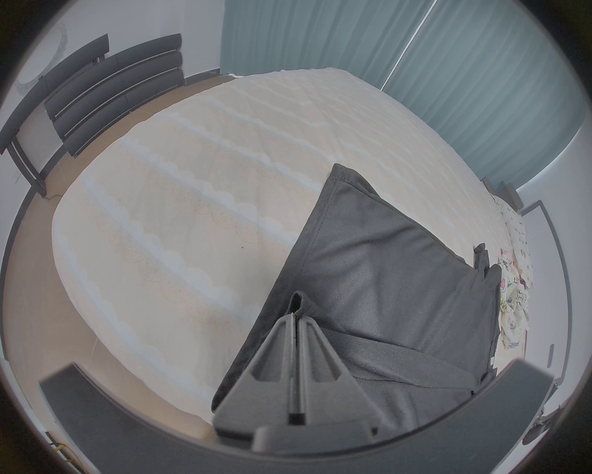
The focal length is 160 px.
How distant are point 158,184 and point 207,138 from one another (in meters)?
0.095

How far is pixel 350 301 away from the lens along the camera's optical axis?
13.5 cm

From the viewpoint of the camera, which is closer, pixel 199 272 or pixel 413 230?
pixel 199 272

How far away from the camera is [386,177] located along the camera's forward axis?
0.243 meters

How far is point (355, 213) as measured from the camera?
0.567 ft

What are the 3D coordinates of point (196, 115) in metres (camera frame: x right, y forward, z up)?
(-0.159, 0.194, 0.196)

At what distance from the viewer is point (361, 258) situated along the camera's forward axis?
6.03 inches

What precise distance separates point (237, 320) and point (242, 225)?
83 mm

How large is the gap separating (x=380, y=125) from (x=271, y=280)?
0.487 m

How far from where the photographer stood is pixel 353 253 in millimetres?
154

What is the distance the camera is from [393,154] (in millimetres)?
292

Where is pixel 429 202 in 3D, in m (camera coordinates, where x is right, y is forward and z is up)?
(0.270, 0.260, 0.071)

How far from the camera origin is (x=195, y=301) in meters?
0.110

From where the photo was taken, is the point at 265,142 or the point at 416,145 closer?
the point at 265,142

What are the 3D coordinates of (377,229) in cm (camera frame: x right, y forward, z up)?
(9.5, 17.3, 0.9)

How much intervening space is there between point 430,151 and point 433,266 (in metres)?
0.515

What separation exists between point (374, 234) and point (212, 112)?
0.307 m

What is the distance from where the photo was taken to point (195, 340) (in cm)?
9.8

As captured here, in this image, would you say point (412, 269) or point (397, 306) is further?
point (412, 269)

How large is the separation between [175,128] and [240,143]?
0.107 m

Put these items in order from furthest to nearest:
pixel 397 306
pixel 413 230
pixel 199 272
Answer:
1. pixel 413 230
2. pixel 397 306
3. pixel 199 272

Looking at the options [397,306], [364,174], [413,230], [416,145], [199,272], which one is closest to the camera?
[199,272]

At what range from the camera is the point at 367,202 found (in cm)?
18.0
